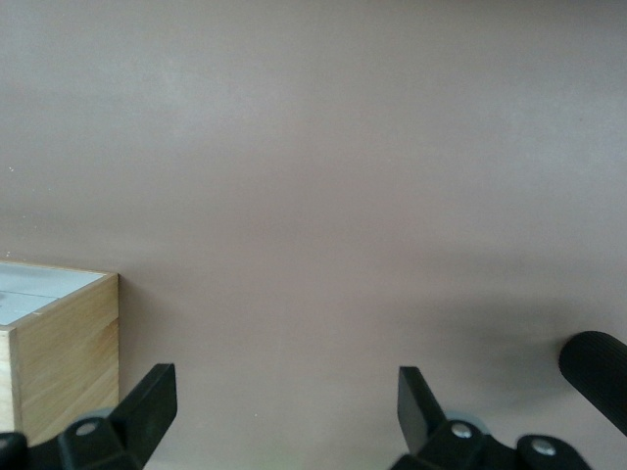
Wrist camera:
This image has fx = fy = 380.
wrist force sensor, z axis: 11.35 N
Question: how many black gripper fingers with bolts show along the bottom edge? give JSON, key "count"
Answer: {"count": 2}

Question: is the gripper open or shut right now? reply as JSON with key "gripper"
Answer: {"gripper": "open"}

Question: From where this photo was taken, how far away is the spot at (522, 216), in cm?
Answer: ~54.7 cm

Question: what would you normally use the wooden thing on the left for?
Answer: It looks like a wooden box, which is normally used for holding or storing things.

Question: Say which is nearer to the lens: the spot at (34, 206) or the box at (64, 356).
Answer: The box at (64, 356)

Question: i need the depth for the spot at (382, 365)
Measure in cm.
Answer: ~60.4 cm

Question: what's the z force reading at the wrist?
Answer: The wrist force sensor reads 11.35 N on the z axis.

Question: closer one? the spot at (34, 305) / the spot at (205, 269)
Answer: The spot at (34, 305)

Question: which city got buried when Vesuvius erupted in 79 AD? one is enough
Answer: Pompeii was buried by the eruption of Vesuvius in 79 AD.

